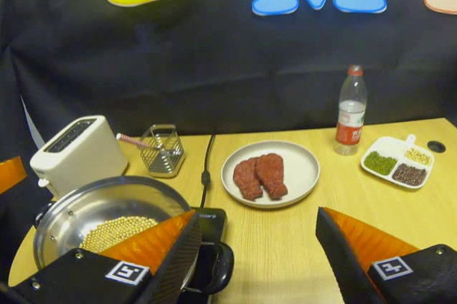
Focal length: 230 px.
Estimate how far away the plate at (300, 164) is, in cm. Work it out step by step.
Actual size: about 20.5 cm
Edge pixels: (221, 174), (318, 174)
Size in the image = 318 - 221 = 97 px
Distance = focal length * actual size / size in the image = 230 * 20.5 / 97 = 48.6 cm
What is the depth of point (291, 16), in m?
0.49
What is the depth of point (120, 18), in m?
0.48
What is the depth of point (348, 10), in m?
0.47
